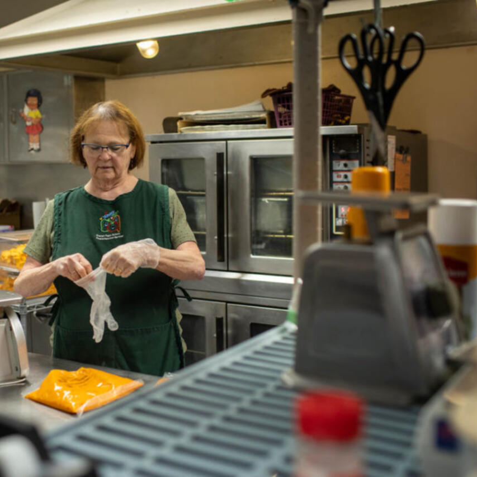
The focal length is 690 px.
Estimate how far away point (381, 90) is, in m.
1.049
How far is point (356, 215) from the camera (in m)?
0.978
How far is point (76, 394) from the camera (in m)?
1.951
